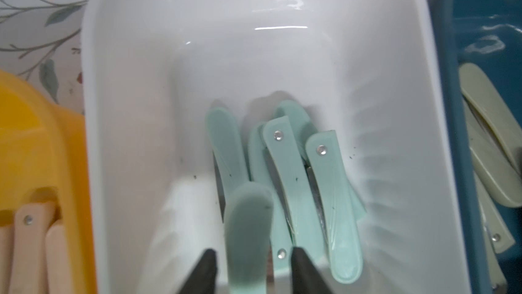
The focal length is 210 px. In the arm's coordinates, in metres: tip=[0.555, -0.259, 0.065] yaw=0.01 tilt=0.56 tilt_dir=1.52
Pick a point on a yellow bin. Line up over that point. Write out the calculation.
Yellow bin: at (32, 149)
Spot straight below the gripper: (256, 227)
Gap right in the picture ≈ -0.159 m
Gap up in the picture ≈ 0.051 m
Picture right, in the arm's axes = (cos(yaw), sin(yaw)) = (cos(0.01), sin(0.01)) = (1.000, 0.010)
Picture up, in the arm's axes = (-sin(yaw), cos(yaw)) = (-0.010, 1.000)
Move = gap right × picture right + gap up × picture up = -0.159 × (1.000, 0.010) + 0.051 × (-0.010, 1.000) = (-0.160, 0.049) m
Goal = tip + move = (0.555, -0.259) + (-0.160, 0.049) = (0.395, -0.210) m
Length of the move = √((-0.160)² + 0.049²) = 0.167 m
Lined up already (within 0.02 m)? 0.167 ≥ 0.02, so no
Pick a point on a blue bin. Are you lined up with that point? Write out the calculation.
Blue bin: at (499, 2)
Spot straight below the gripper: (256, 227)
Gap right in the picture ≈ 0.165 m
Gap up in the picture ≈ 0.142 m
Picture right, in the arm's axes = (cos(yaw), sin(yaw)) = (cos(0.01), sin(0.01)) = (1.000, 0.010)
Picture up, in the arm's axes = (-sin(yaw), cos(yaw)) = (-0.010, 1.000)
Move = gap right × picture right + gap up × picture up = 0.165 × (1.000, 0.010) + 0.142 × (-0.010, 1.000) = (0.164, 0.144) m
Goal = tip + move = (0.555, -0.259) + (0.164, 0.144) = (0.719, -0.115) m
Length of the move = √(0.164² + 0.144²) = 0.218 m
Lined up (within 0.02 m)? 0.218 ≥ 0.02, so no
